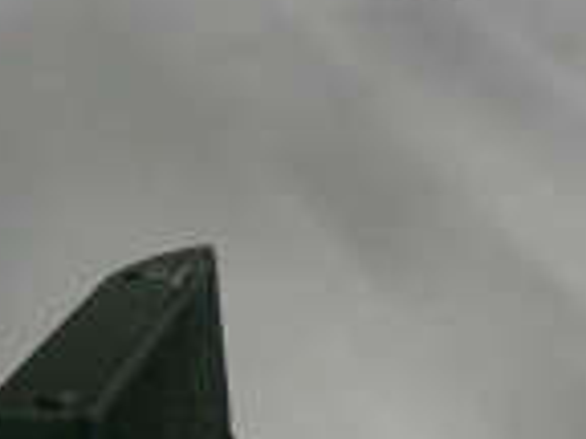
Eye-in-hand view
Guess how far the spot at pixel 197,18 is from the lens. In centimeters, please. around 24.7 centimeters
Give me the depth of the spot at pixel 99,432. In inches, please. around 2.8 inches
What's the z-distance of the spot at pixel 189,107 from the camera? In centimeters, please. around 22.8 centimeters
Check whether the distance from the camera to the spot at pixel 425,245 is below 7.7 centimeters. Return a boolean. false
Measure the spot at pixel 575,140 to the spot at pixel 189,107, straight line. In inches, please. around 3.8 inches
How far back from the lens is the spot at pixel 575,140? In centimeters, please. around 18.0 centimeters
